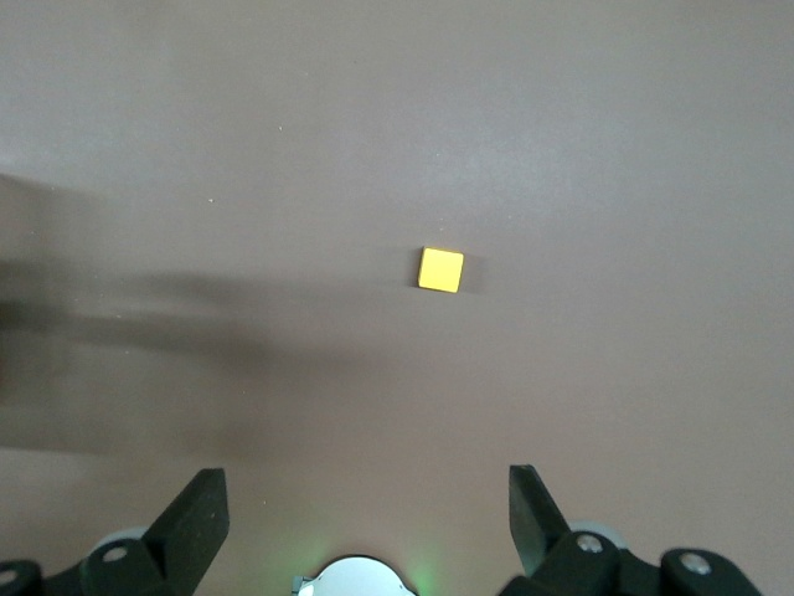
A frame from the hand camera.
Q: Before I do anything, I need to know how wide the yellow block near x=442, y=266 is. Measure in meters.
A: 0.051 m
